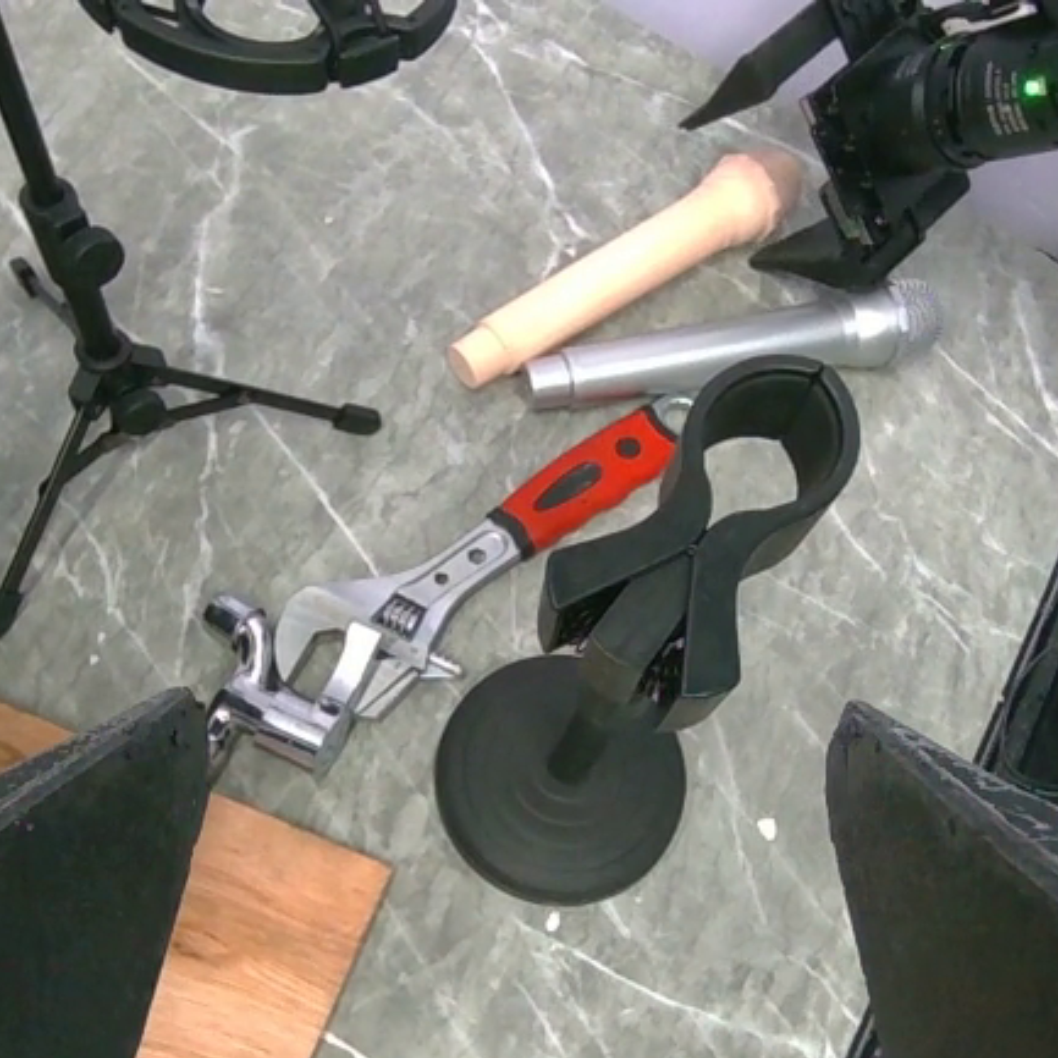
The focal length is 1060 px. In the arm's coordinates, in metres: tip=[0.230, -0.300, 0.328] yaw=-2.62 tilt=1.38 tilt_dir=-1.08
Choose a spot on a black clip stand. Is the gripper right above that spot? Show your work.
Black clip stand: pixel (558, 770)
Where the gripper would land: (415, 995)
Offset right in the image ≈ 0.052 m
Offset up in the image ≈ 0.089 m
Image right, in the arm's axes = (cos(yaw), sin(yaw)) = (cos(-2.62), sin(-2.62)) = (-0.867, -0.498)
Image up, in the arm's axes = (-sin(yaw), cos(yaw)) = (0.498, -0.867)
Move = offset right · image right + offset up · image up = 0.052 · (-0.867, -0.498) + 0.089 · (0.498, -0.867) = (-0.001, -0.103) m
Goal = tip + move = (0.230, -0.300) + (-0.001, -0.103) = (0.229, -0.403) m
Length of the move = √((-0.001)² + (-0.103)²) = 0.103 m
Lined up (within 0.02 m)? 0.103 ≥ 0.02, so no
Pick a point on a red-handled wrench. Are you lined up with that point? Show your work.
Red-handled wrench: pixel (406, 599)
Where the gripper would land: (415, 995)
Offset right in the image ≈ -0.017 m
Offset up in the image ≈ 0.167 m
Image right, in the arm's axes = (cos(yaw), sin(yaw)) = (cos(-2.62), sin(-2.62)) = (-0.867, -0.498)
Image up, in the arm's axes = (-sin(yaw), cos(yaw)) = (0.498, -0.867)
Move = offset right · image right + offset up · image up = -0.017 · (-0.867, -0.498) + 0.167 · (0.498, -0.867) = (0.098, -0.136) m
Goal = tip + move = (0.230, -0.300) + (0.098, -0.136) = (0.328, -0.436) m
Length of the move = √(0.098² + (-0.136)²) = 0.168 m
Lined up (within 0.02 m)? 0.168 ≥ 0.02, so no
